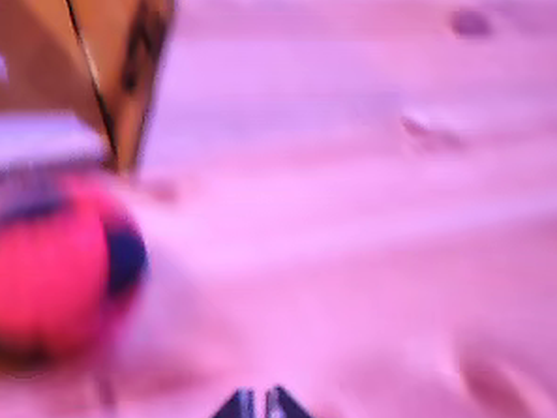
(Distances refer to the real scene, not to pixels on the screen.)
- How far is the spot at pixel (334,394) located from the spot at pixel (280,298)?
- My estimate is 4.1cm.
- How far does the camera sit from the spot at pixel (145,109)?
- 28.3cm from the camera.
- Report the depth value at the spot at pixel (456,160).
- The spot at pixel (456,160) sits about 40.3cm away.
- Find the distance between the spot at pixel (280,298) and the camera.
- The camera is 29.8cm from the spot at pixel (280,298).
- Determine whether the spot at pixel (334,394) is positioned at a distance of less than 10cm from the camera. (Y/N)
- N
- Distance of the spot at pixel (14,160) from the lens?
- The spot at pixel (14,160) sits about 28.4cm away.
